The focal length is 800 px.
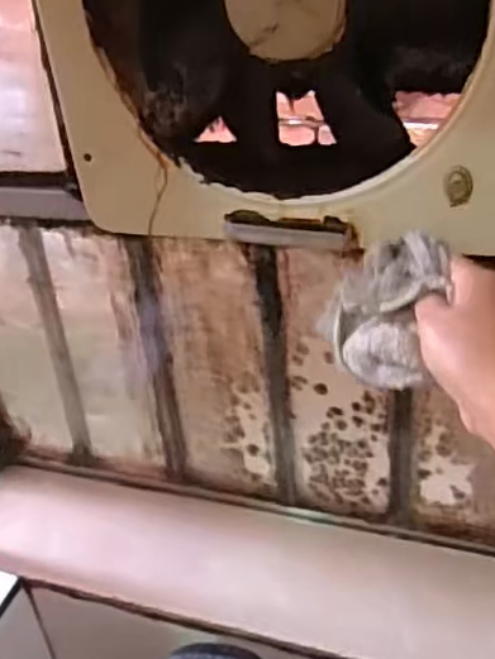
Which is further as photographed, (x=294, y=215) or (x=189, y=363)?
(x=189, y=363)

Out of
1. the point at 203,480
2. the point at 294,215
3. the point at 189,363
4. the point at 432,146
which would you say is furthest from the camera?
the point at 203,480

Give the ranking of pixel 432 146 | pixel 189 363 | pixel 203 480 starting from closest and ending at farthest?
1. pixel 432 146
2. pixel 189 363
3. pixel 203 480

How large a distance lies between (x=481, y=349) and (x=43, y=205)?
1.230 feet

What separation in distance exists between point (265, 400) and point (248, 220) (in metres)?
0.182

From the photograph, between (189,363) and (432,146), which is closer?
(432,146)

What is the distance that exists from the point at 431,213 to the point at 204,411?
0.294 m

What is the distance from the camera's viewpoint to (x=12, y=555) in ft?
2.435

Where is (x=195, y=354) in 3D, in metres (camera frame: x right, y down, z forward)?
(-0.044, 0.021, 0.672)

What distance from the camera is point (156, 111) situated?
638 millimetres

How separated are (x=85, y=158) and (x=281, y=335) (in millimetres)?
204

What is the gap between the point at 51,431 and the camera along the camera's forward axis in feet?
2.602

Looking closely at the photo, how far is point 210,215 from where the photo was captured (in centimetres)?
56.7

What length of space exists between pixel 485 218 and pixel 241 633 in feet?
1.294

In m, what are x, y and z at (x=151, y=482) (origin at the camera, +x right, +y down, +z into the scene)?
(-0.096, 0.151, 0.793)

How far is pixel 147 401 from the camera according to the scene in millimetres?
724

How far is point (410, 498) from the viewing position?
69.1 cm

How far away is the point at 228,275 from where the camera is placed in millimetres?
617

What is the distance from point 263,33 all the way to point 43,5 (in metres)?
0.147

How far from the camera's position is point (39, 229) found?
2.117 feet

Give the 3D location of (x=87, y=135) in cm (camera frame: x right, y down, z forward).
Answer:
(-11.4, -13.9, 56.1)

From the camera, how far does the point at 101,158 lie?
22.37 inches
